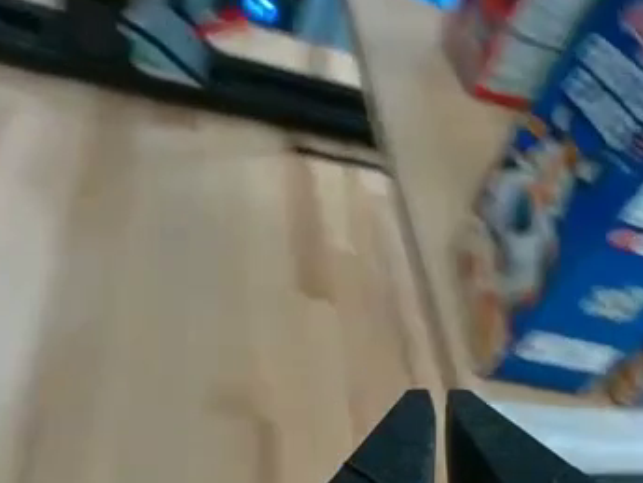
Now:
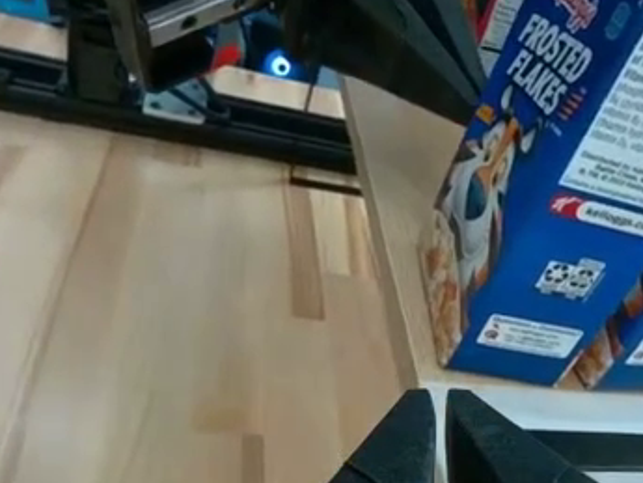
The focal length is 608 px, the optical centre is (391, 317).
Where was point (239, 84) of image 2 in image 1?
[241, 42]
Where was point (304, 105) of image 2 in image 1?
[308, 66]
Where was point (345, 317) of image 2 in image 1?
[350, 299]
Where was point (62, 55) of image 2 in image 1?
[59, 4]
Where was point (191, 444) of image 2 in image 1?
[199, 431]
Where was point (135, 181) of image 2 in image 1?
[131, 146]
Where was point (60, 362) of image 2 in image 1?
[64, 343]
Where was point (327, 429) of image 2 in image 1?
[333, 416]
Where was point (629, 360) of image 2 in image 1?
out of view
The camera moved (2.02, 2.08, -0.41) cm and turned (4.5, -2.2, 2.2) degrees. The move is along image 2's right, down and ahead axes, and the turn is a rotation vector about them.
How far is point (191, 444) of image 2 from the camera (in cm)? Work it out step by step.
Match in image 1: (199, 431)
Lens distortion: small
Without the rotation = (199, 431) rotated by (-4.5, 2.2, -2.2) degrees = (227, 487)
Shift in y = 487 - 444 = 43 px
Pixels from centre = 487 - 317 = 170 px
Depth = (focal length × move down - pixels from centre × move ahead) / shift = (608 × 2.08 - 170 × (-0.41)) / 43 = (1264.64 - (-69.7)) / 43 = 1334.34 / 43 = 31.0 cm
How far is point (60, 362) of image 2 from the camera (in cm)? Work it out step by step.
Match in image 1: (64, 343)
Lens distortion: small
Without the rotation = (64, 343) rotated by (-4.5, 2.2, -2.2) degrees = (93, 402)
Shift in y = 402 - 362 = 40 px
Pixels from centre = 402 - 317 = 85 px
Depth = (focal length × move down - pixels from centre × move ahead) / shift = (608 × 2.08 - 85 × (-0.41)) / 40 = (1264.64 - (-34.85)) / 40 = 1299.49 / 40 = 32.5 cm
